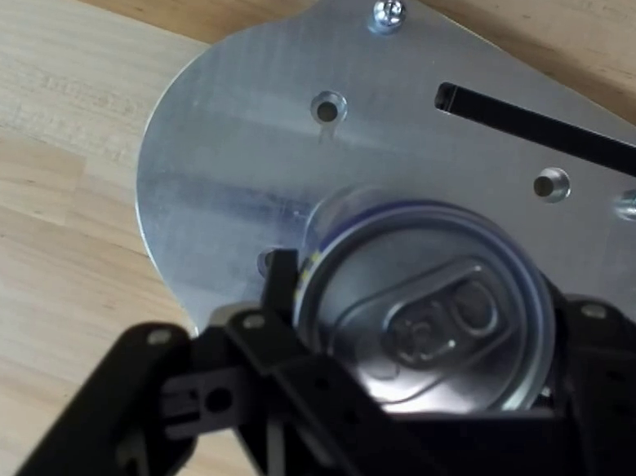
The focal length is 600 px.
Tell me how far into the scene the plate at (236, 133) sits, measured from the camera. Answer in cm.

Maybe 24.7 centimetres.

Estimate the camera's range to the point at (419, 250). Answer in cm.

Roughly 14.6 centimetres.

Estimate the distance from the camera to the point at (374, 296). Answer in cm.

Approximately 14.4 centimetres.

